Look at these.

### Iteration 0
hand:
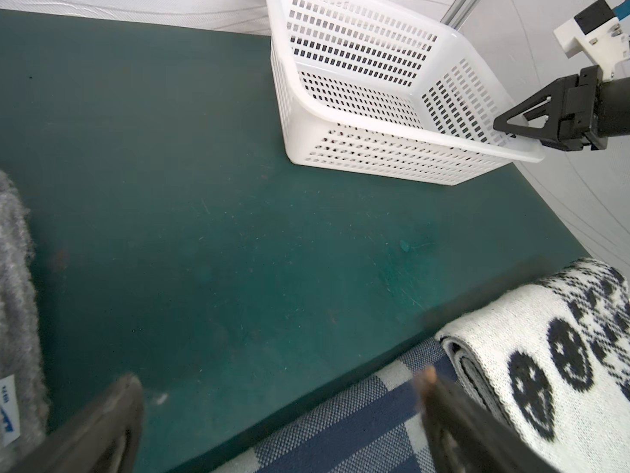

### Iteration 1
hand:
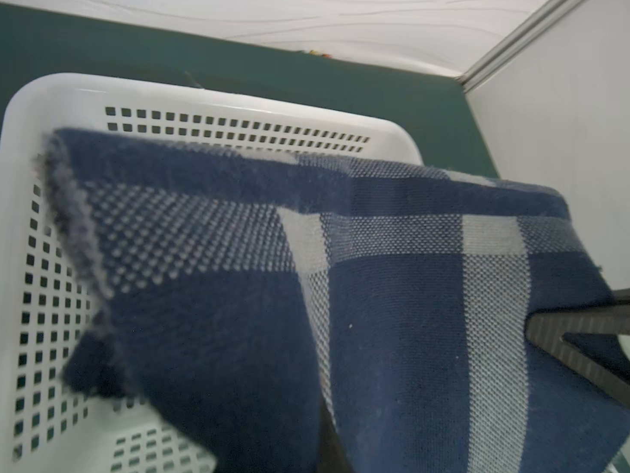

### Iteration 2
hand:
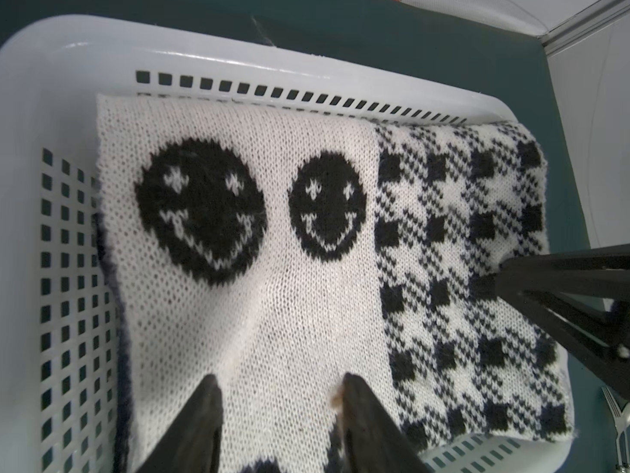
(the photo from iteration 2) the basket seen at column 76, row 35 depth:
111 mm
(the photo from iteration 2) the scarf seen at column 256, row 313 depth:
154 mm
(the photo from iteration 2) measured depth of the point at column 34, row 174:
103 mm
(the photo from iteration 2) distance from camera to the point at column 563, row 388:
231 mm
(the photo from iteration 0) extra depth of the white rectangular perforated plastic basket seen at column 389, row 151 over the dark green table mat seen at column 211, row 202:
64 mm
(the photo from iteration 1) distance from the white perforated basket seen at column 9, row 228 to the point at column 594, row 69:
767 mm
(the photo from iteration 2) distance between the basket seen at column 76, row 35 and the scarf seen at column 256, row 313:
144 mm
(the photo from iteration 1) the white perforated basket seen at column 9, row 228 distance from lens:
141 mm
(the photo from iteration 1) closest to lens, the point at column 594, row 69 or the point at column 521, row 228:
the point at column 521, row 228
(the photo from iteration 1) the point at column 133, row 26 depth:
318 mm
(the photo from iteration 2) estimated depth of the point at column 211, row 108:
148 mm
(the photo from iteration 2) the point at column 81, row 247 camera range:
136 mm
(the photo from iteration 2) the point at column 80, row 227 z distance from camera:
136 mm
